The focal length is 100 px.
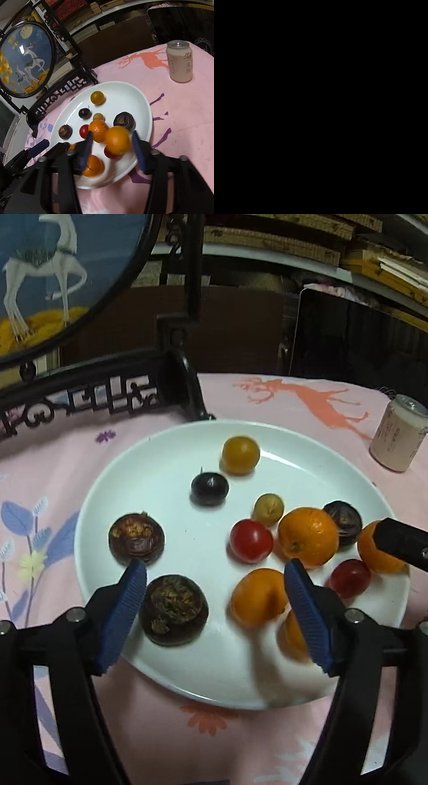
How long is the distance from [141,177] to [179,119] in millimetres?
118

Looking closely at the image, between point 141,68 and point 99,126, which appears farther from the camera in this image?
point 141,68

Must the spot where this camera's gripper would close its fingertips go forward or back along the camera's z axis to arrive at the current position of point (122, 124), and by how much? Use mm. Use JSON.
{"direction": "forward", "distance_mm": 43}

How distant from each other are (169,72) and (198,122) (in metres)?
0.14

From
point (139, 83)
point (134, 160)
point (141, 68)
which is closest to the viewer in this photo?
point (134, 160)

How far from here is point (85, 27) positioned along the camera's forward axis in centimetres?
77.4

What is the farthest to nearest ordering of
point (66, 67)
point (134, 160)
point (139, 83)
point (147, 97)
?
point (66, 67) > point (139, 83) > point (147, 97) > point (134, 160)

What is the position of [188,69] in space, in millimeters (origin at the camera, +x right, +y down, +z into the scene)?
(175, -82, 155)

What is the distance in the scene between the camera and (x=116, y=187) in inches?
5.01

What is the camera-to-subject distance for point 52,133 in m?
0.25

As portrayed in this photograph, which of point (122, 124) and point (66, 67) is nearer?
point (122, 124)

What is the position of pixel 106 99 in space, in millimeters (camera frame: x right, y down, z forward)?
(-1, -20, 264)

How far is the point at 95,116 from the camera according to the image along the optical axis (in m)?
0.21

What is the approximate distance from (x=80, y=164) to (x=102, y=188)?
118mm

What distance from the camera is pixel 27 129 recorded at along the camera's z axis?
989 mm

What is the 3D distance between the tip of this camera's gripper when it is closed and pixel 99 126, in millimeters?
45

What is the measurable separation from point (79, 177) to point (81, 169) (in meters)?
0.13

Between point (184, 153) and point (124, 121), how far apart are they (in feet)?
0.39

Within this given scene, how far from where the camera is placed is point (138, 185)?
0.377ft

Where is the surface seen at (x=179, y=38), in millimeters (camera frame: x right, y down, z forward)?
(630, -618, 571)

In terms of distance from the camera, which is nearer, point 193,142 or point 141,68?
point 193,142

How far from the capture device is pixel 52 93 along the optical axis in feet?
1.20

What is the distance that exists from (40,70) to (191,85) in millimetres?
467

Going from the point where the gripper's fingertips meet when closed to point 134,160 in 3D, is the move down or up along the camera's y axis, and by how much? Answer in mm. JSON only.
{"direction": "down", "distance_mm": 34}

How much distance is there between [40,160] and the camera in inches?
2.54

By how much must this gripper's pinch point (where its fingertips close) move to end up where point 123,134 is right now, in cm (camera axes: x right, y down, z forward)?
(1.2, -0.1, 0.0)

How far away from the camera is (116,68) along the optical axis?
14.41 inches
